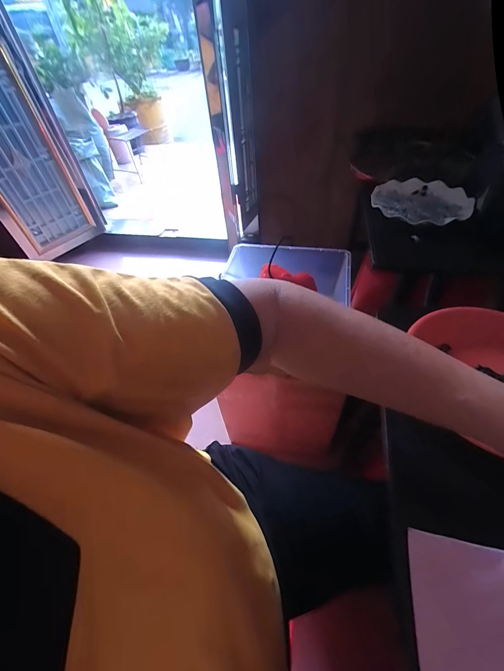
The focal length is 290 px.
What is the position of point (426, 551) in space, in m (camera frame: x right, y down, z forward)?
(0.143, 0.178, 0.235)

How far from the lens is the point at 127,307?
0.174 m

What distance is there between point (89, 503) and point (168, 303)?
4.72 inches

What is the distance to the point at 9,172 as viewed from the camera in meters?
1.490

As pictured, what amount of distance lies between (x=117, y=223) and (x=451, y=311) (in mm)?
2374

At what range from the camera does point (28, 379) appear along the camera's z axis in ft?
0.432

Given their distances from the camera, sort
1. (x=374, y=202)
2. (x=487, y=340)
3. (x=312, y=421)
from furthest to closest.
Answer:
(x=312, y=421), (x=374, y=202), (x=487, y=340)

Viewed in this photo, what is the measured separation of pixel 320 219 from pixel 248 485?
65.89 inches

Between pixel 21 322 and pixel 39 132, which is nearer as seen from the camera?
pixel 21 322

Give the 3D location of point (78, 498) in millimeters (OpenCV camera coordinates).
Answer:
(-84, 79, 139)

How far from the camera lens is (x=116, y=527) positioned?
0.147 meters

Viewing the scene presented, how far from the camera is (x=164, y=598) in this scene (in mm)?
148

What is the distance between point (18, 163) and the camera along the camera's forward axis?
1484 millimetres

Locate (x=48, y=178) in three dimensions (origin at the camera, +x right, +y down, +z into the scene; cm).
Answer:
(-114.2, -88.2, 160.7)

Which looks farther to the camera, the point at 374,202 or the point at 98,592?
the point at 374,202

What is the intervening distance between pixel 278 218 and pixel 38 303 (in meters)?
1.807

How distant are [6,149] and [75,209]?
421mm

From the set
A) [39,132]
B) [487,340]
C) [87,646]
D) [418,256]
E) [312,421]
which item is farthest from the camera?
[39,132]

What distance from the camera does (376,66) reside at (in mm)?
1101

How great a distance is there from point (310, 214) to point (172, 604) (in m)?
1.855

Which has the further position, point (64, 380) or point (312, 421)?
point (312, 421)

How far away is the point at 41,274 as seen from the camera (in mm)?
152

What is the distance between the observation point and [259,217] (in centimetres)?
181.0
